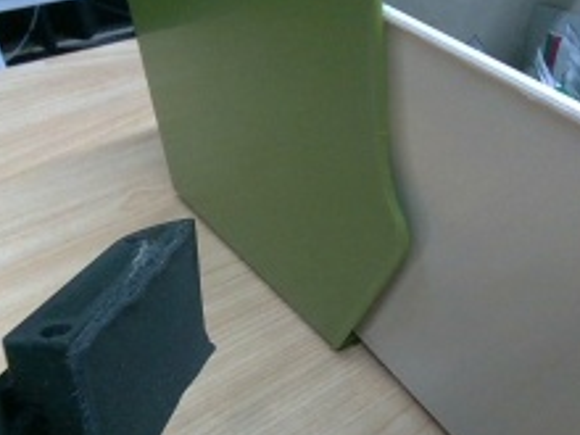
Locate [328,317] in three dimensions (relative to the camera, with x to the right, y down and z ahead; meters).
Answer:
(0.013, 0.032, 0.181)

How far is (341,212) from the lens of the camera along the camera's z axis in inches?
5.81

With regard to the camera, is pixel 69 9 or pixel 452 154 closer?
pixel 452 154

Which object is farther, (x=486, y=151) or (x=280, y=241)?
(x=280, y=241)

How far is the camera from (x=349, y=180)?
138 millimetres

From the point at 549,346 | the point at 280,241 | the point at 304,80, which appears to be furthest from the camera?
the point at 280,241

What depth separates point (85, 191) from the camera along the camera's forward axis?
0.910ft

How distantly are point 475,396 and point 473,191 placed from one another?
64mm

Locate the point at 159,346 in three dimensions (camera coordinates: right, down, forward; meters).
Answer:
(-0.018, 0.019, 0.085)

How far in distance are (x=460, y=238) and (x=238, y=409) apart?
0.104m

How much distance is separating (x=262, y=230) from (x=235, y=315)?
0.033 meters

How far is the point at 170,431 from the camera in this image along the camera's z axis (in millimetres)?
173

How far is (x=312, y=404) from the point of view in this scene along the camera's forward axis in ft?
0.573

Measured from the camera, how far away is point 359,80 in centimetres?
11.9

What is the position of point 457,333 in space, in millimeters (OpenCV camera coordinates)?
(37, 26, 123)

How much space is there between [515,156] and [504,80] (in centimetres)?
1.2

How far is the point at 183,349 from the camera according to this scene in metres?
0.093

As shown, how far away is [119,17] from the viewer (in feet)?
6.554

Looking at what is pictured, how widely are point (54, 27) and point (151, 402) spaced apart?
2065 millimetres

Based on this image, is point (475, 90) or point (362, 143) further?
point (362, 143)

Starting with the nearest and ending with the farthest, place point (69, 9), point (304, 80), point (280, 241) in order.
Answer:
point (304, 80), point (280, 241), point (69, 9)

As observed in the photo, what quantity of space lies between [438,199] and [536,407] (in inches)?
1.83

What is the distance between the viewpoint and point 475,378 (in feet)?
0.414
